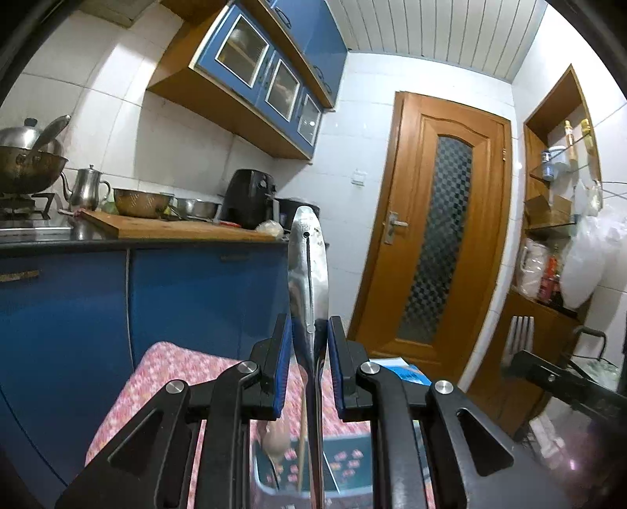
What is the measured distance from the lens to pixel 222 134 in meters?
1.096

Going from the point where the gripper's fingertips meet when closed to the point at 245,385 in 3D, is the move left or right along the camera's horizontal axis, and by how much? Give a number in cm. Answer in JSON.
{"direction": "left", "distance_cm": 2.2}

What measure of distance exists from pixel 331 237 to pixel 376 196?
0.380m

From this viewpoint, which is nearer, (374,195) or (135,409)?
(135,409)

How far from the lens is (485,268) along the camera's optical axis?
1180 mm

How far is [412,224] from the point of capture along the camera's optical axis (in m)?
1.258

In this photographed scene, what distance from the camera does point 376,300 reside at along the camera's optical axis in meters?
1.331

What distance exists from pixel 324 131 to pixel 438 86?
3.013ft

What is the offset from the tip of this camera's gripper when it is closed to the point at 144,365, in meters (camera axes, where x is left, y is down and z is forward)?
(0.281, 0.140, 0.174)

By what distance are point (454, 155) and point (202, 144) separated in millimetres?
1416

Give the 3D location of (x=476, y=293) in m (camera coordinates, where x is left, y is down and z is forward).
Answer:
(-0.990, 0.193, 1.204)

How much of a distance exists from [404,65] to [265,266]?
1.728m

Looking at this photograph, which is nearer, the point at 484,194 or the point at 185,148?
the point at 185,148

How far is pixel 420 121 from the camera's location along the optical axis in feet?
3.897

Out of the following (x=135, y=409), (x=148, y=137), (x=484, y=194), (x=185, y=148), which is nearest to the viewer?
(x=135, y=409)

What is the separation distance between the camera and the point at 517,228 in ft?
3.474

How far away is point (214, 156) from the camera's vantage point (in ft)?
3.621

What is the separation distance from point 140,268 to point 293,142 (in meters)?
1.109

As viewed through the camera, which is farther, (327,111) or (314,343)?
(327,111)

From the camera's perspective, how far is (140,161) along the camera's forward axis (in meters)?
0.721

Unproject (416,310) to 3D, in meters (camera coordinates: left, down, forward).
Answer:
(-0.610, 0.289, 1.309)

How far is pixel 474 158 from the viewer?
44.81 inches

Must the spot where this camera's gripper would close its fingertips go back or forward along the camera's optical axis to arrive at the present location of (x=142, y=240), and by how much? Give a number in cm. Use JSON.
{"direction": "forward", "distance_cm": 25.5}

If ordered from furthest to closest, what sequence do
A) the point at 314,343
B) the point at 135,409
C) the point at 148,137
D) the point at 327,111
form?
the point at 327,111 → the point at 148,137 → the point at 135,409 → the point at 314,343

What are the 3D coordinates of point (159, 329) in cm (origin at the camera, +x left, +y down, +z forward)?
(37.5, 16.6, 48.7)

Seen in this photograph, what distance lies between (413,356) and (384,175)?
1122 mm

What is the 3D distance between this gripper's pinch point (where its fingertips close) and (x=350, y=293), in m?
1.402
